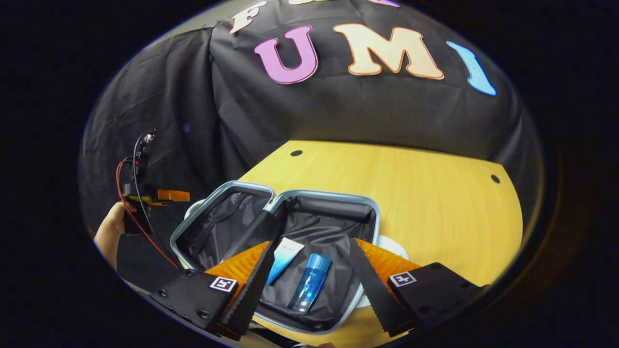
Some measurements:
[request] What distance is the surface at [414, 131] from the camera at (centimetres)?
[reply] 49.7
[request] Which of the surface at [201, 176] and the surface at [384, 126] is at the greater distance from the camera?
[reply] surface at [201, 176]
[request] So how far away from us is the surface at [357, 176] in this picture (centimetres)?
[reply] 49.1
